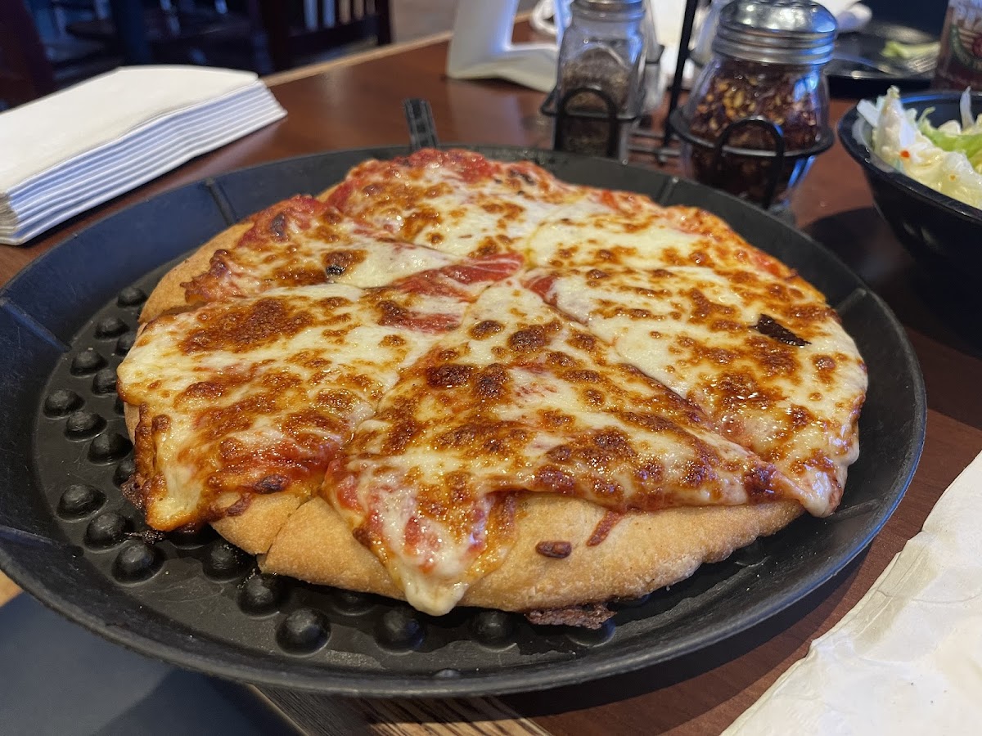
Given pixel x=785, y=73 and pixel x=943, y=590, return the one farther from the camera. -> Pixel x=785, y=73.
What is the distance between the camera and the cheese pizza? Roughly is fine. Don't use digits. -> Twenty-seven centimetres.
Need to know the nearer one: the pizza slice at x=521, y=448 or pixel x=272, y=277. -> The pizza slice at x=521, y=448.
